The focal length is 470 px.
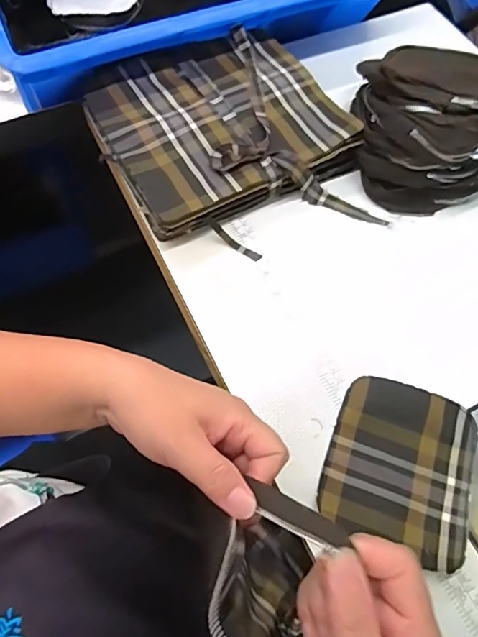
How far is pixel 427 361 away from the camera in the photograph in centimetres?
44.3

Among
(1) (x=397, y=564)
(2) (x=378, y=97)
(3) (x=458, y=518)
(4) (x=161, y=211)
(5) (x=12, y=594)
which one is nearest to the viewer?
(5) (x=12, y=594)

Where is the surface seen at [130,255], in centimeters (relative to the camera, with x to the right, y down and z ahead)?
(-24.0, -14.0, 101.7)

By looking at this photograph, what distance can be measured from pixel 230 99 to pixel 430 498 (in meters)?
0.439

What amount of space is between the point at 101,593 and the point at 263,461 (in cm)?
11.7

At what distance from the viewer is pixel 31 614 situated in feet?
0.734

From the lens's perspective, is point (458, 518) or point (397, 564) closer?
point (397, 564)

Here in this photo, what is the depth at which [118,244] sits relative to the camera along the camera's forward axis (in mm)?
1019

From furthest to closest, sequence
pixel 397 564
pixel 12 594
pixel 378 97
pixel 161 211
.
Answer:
pixel 378 97
pixel 161 211
pixel 397 564
pixel 12 594

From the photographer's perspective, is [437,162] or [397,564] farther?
[437,162]

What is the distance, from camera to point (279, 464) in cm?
29.3

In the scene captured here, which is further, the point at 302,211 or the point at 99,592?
the point at 302,211

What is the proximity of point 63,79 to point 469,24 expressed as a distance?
747 mm

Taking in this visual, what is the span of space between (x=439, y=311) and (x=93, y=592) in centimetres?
38.6

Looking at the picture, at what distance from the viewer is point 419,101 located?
47.5 cm

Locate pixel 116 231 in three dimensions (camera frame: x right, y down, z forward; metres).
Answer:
(-0.259, -0.186, 0.973)

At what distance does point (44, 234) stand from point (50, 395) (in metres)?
0.600

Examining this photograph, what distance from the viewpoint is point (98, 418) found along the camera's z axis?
318mm

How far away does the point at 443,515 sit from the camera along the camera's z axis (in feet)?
1.257

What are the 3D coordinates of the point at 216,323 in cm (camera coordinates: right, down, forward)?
(-2.2, 0.5, 45.0)

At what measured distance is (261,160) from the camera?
1.574 ft

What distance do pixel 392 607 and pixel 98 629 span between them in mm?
153

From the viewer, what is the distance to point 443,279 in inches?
19.25
